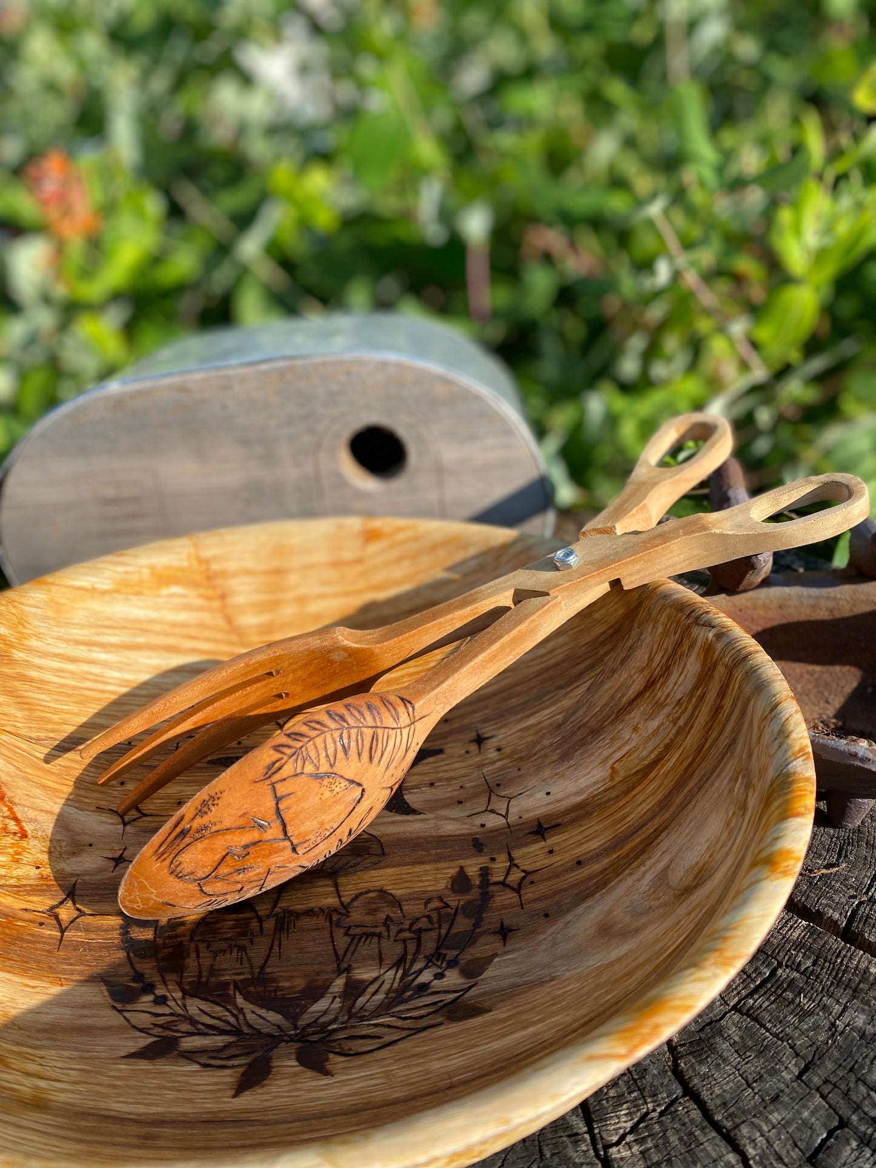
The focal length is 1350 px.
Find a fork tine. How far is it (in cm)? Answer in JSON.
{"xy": [196, 693], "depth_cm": 41.7}
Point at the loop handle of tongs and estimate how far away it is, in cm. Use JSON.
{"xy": [665, 479], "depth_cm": 45.3}
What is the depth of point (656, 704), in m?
0.410
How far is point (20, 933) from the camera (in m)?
0.390
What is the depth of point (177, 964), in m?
0.394
